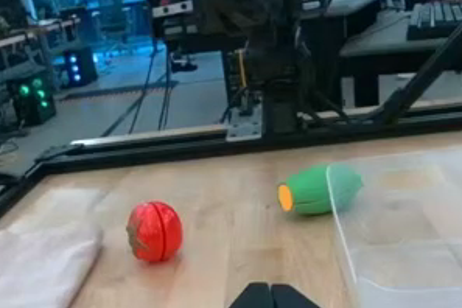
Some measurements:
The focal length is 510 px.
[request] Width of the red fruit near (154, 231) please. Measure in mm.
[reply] 48
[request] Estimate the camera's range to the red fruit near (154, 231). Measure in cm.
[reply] 44.3
